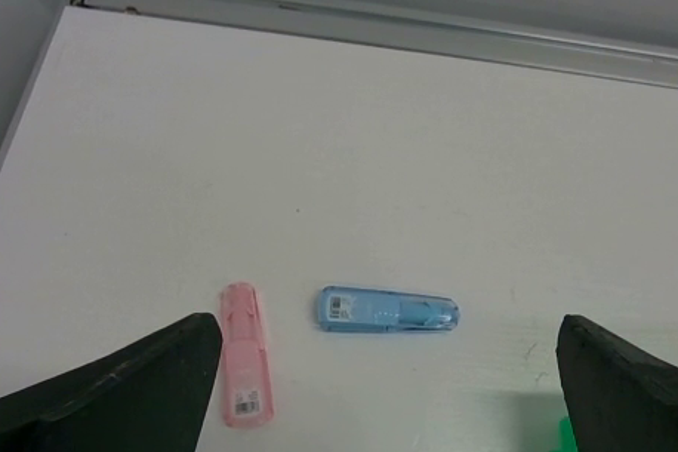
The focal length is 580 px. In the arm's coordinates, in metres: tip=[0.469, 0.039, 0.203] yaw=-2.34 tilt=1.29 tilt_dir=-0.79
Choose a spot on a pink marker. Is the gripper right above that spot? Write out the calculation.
Pink marker: pixel (247, 387)
Going straight down, the gripper lands at: (368, 428)
Gap right in the image: about -0.068 m
Gap up in the image: about 0.019 m
Image right, in the arm's axes = (cos(yaw), sin(yaw)) = (cos(-2.34), sin(-2.34)) = (-0.696, -0.718)
Image up, in the arm's axes = (-sin(yaw), cos(yaw)) = (0.718, -0.696)
Move = gap right * image right + gap up * image up = -0.068 * (-0.696, -0.718) + 0.019 * (0.718, -0.696) = (0.061, 0.036) m
Target = tip + move = (0.469, 0.039) + (0.061, 0.036) = (0.530, 0.075) m
Distance to move = sqrt(0.061^2 + 0.036^2) = 0.071 m
Lined up (within 0.02 m)? 0.071 >= 0.02, so no
